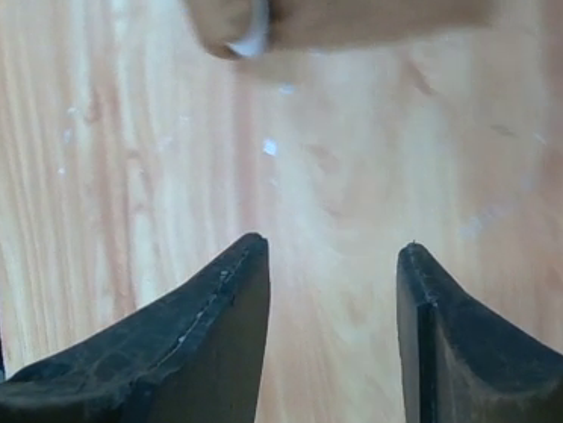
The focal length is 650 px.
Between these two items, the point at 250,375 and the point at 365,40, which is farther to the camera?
the point at 365,40

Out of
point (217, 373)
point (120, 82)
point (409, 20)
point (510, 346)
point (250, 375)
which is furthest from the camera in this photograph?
point (120, 82)

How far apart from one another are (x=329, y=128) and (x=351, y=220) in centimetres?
4.3

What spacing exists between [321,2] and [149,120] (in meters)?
0.094

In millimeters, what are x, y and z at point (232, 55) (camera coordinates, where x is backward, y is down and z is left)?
(-258, -62, 19)

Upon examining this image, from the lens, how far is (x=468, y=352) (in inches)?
3.17

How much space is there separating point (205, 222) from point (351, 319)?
8.0 cm

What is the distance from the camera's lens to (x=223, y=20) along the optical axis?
24.1 cm

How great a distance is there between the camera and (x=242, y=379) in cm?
12.6

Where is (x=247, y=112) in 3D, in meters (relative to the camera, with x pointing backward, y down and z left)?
(-0.293, -0.044, 0.015)

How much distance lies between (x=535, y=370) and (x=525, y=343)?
0.035 ft

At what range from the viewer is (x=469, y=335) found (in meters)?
0.087

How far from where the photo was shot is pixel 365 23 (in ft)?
0.912

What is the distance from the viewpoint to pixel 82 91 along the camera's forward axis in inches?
12.02

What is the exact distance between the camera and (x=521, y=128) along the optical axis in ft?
0.892

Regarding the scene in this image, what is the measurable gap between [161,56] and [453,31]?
13.1 cm

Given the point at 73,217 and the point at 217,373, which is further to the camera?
the point at 73,217

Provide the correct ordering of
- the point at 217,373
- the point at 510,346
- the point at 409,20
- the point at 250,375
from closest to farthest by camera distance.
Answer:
the point at 510,346 < the point at 217,373 < the point at 250,375 < the point at 409,20

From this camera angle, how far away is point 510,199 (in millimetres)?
277

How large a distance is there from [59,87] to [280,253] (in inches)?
4.98

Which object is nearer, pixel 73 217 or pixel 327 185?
pixel 327 185

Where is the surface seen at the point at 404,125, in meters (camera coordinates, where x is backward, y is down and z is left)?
(-0.281, -0.038, -0.055)

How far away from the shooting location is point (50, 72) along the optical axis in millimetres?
307
